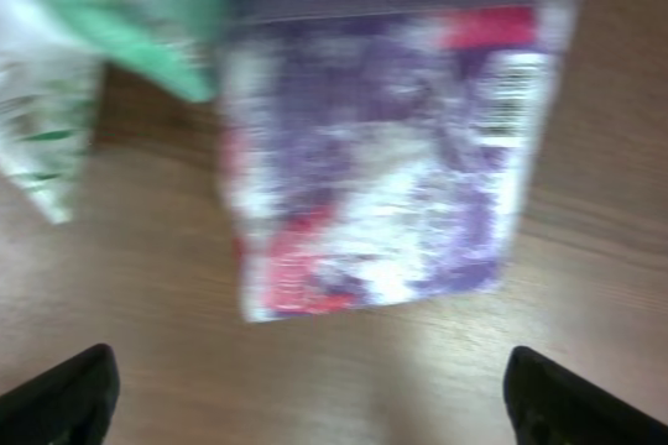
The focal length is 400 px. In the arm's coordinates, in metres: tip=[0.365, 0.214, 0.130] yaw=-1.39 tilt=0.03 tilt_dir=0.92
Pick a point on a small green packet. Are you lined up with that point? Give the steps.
Small green packet: pixel (9, 74)
Going straight down, the gripper lands at: (311, 231)
Error right in the image ≈ -0.124 m
Error up in the image ≈ 0.059 m
Image right, in the arm's axes = (cos(yaw), sin(yaw)) = (cos(-1.39), sin(-1.39)) = (0.180, -0.984)
Image up, in the arm's axes = (-sin(yaw), cos(yaw)) = (0.984, 0.180)
Move = error right × image right + error up × image up = -0.124 × (0.180, -0.984) + 0.059 × (0.984, 0.180) = (0.036, 0.133) m
New position = tip + move = (0.365, 0.214) + (0.036, 0.133) = (0.401, 0.347) m
Distance to move = √(0.036² + 0.133²) = 0.138 m
Lined up (within 0.02 m)? 0.138 ≥ 0.02, so no
